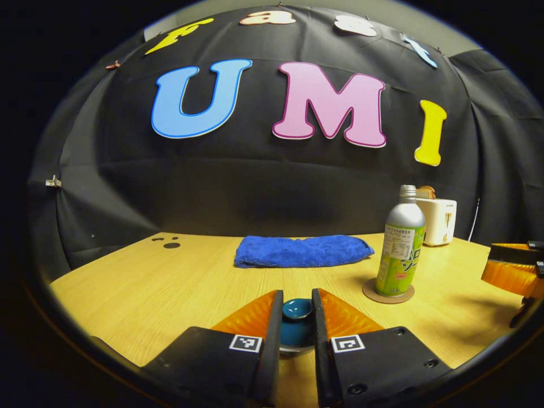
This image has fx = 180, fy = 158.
Question: distance camera pixel 168,206
I need it in millimeters. Format: JSON
Answer: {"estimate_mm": 546}

Question: What's the camera's distance to pixel 264,87? I need it in millimeters. Format: JSON
Answer: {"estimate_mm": 449}

Question: If I drew a straight line from pixel 264,87 to pixel 301,77, how long would it be? I need it in millimeters. Format: JSON
Answer: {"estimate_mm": 120}

Question: Estimate how far from the lens pixel 291,141 is. I need it in millimeters. Format: JSON
Answer: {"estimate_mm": 483}

Question: What depth does the camera see pixel 315,216 at? I need it in millimeters. Format: JSON
Answer: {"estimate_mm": 540}

Question: Could you estimate how far pixel 210,323 is from the camera? I need it in millimeters. Format: JSON
Answer: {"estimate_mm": 172}

Question: What's the depth to pixel 213,154? I need it in millimeters. Format: JSON
Answer: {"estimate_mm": 496}

Question: Camera-to-pixel 301,77 range? I need it in millimeters. Format: JSON
Answer: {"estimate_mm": 432}

